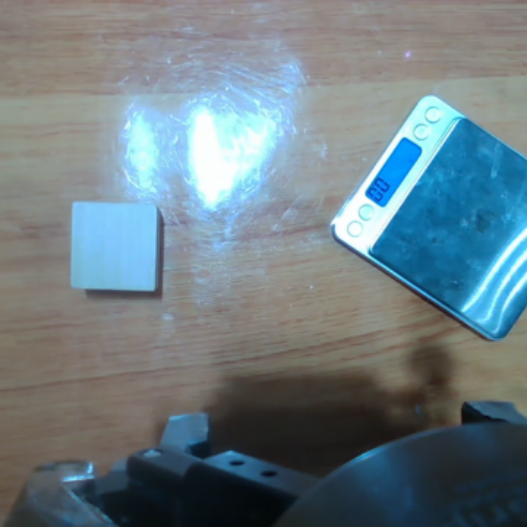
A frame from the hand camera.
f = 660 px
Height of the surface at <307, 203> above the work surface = 0.000 meters
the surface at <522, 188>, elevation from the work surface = 0.015 meters
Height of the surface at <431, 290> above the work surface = 0.015 meters
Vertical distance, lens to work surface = 0.426 meters
